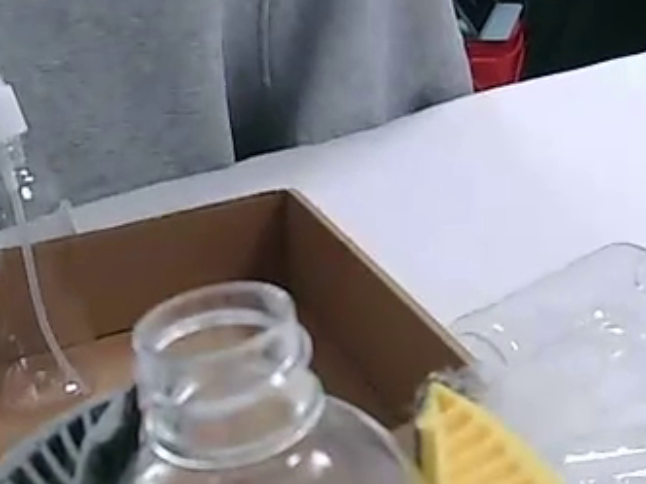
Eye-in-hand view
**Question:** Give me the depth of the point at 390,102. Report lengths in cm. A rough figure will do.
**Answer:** 61 cm.

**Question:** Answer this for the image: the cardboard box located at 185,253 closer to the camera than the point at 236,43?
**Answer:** Yes.

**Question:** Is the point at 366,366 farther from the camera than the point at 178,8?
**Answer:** No.

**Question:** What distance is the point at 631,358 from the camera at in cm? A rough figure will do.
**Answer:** 37 cm.

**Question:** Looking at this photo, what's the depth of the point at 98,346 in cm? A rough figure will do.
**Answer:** 39 cm.

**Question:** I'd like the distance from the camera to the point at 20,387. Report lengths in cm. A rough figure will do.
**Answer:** 37 cm.

